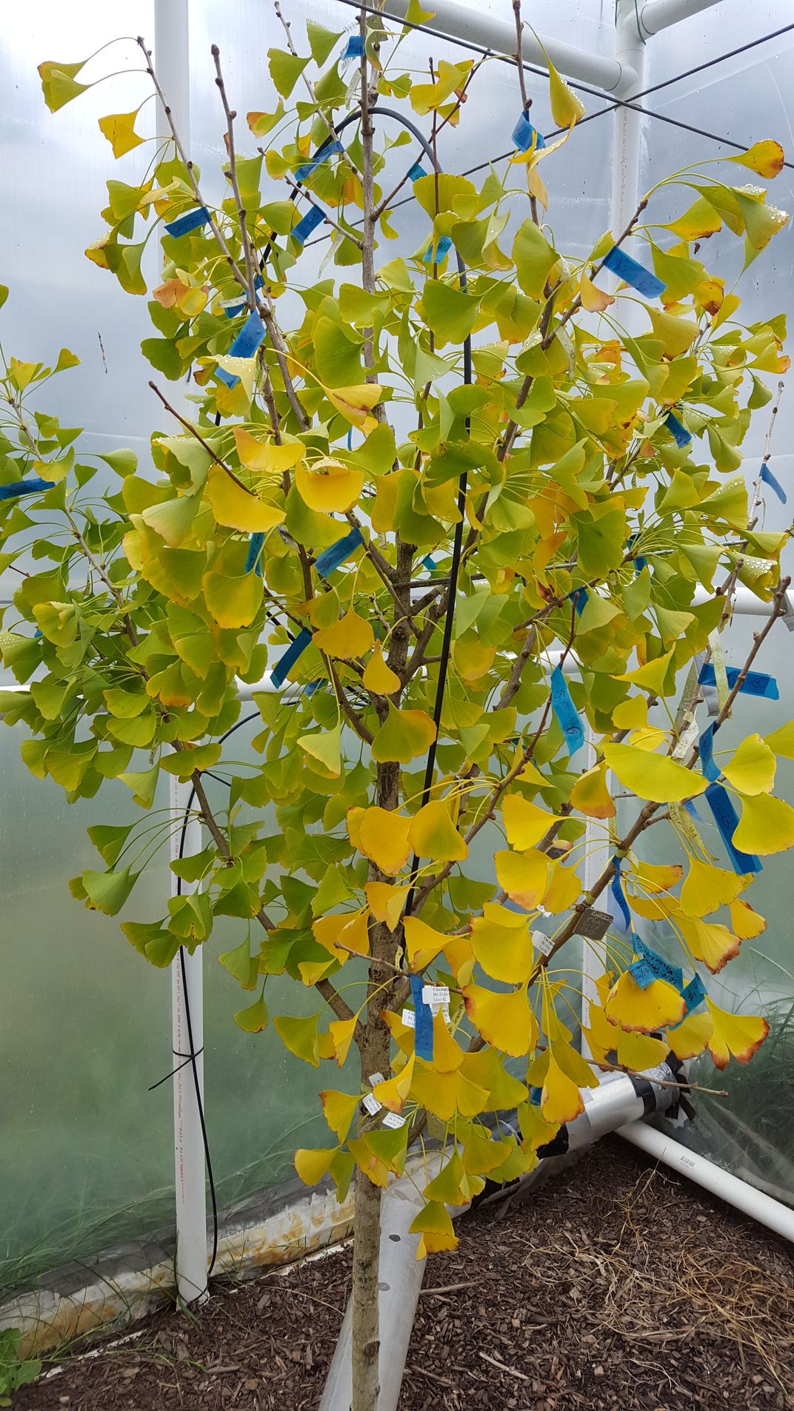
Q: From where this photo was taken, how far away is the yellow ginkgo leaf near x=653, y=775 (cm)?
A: 99.1
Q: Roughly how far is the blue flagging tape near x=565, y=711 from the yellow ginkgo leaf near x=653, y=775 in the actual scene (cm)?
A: 24.0
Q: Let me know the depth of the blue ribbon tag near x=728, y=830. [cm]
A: 110.8
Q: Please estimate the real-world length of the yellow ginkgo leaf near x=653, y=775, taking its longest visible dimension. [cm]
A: 7.6
